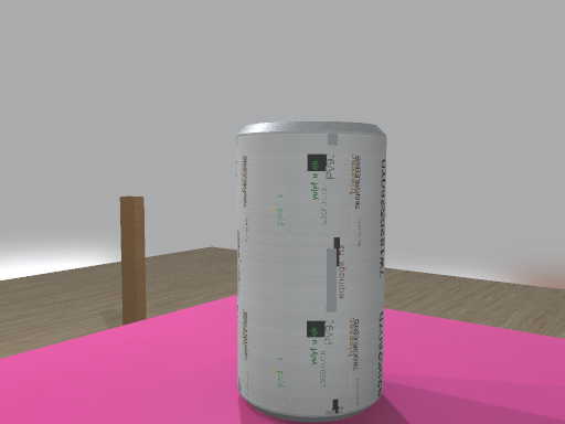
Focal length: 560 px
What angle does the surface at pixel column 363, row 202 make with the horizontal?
about 90 deg

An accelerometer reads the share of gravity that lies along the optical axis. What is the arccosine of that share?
about 85 deg

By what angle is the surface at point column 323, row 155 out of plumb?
about 0 deg

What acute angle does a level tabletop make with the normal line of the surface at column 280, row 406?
about 1 deg

